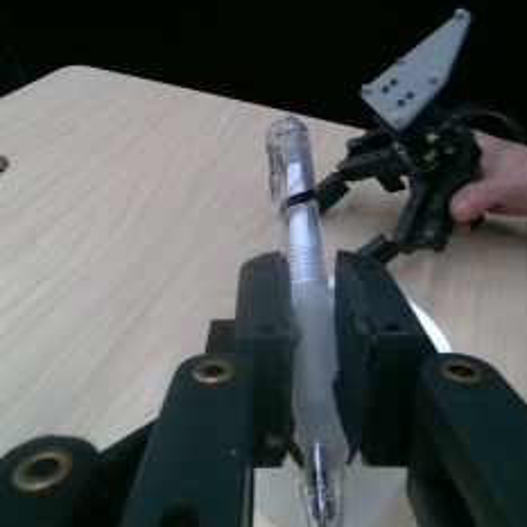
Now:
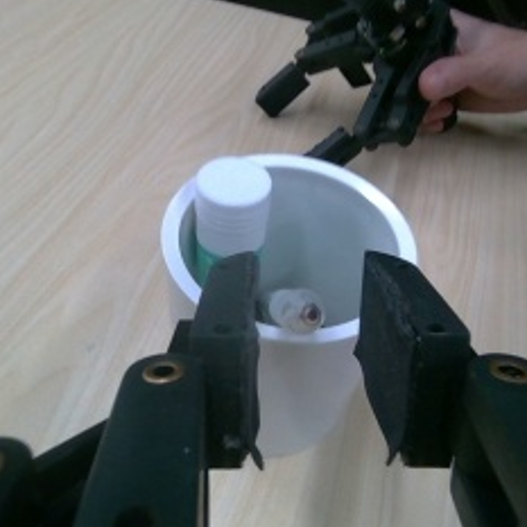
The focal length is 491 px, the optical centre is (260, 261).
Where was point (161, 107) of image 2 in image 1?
[218, 208]
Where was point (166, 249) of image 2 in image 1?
hidden
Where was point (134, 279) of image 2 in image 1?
hidden
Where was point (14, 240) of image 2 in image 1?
[97, 332]
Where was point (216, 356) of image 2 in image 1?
on the gripper
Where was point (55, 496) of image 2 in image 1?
on the gripper
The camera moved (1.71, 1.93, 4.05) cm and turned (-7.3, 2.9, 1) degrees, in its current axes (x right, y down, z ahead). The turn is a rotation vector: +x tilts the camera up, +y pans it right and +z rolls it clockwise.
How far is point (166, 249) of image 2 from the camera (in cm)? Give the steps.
Match in image 1: hidden, so can't triangulate
Depth by eye ≈ 15.5 cm
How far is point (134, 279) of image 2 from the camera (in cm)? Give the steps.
Match in image 1: hidden, so can't triangulate
Depth by eye ≈ 26.3 cm
